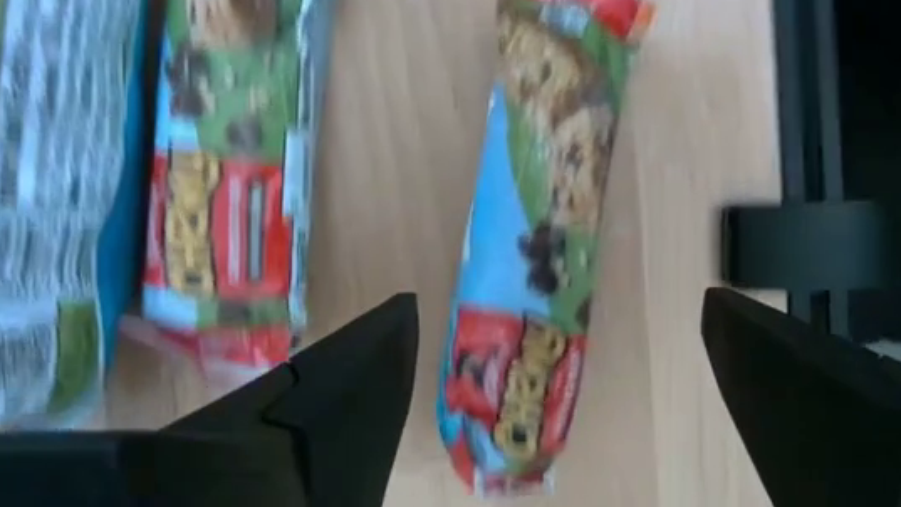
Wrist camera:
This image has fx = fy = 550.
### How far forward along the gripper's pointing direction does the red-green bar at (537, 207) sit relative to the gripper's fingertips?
0.018 metres

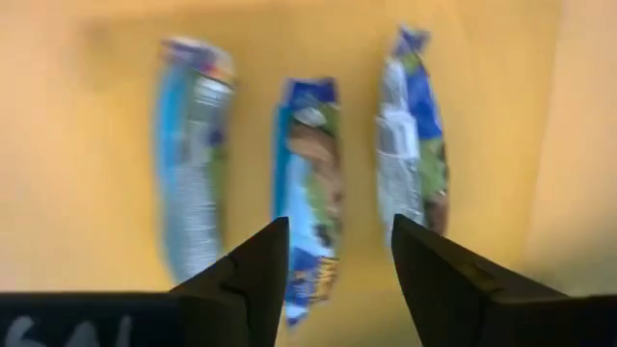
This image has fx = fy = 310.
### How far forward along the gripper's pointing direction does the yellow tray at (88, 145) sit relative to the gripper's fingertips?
0.054 metres

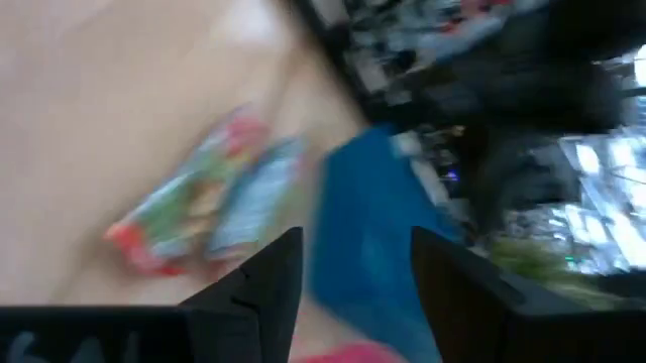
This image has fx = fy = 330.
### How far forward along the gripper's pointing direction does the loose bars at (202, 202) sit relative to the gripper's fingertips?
0.065 metres

